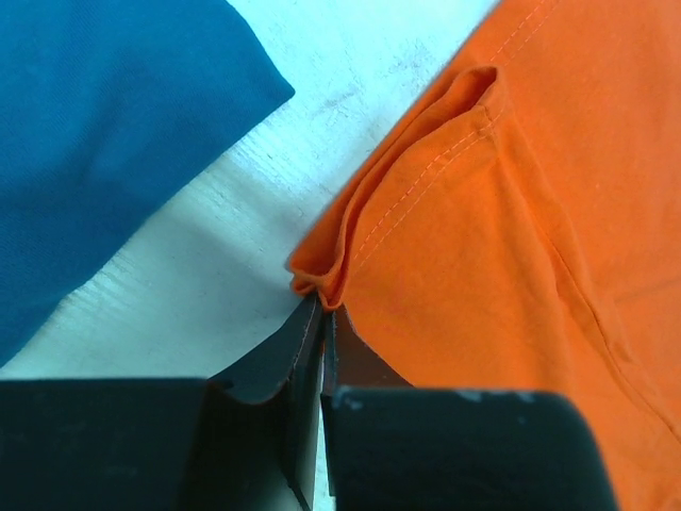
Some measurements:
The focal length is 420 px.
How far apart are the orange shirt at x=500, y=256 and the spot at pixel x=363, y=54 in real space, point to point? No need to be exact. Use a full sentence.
The distance of the orange shirt at x=500, y=256 from the spot at pixel x=363, y=54 is about 10cm.
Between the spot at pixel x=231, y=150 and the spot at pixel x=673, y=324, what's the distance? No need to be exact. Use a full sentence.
Measured point to point, the spot at pixel x=231, y=150 and the spot at pixel x=673, y=324 are 27cm apart.
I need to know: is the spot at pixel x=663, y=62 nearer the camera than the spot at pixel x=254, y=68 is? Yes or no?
no
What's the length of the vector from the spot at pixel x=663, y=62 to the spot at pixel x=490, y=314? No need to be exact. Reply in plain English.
Straight-line distance, the spot at pixel x=663, y=62 to the spot at pixel x=490, y=314: 14cm.
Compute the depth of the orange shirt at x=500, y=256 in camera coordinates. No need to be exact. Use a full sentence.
The z-distance from the camera to the orange shirt at x=500, y=256 is 18cm.
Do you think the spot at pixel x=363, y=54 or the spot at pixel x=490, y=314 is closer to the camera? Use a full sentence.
Between the spot at pixel x=363, y=54 and the spot at pixel x=490, y=314, the one more in the foreground is the spot at pixel x=363, y=54.
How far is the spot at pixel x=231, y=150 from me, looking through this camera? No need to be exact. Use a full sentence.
The camera sees the spot at pixel x=231, y=150 at a depth of 13cm.
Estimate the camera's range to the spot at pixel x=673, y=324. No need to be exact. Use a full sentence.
Along the camera's viewing axis, the spot at pixel x=673, y=324 is 24cm out.
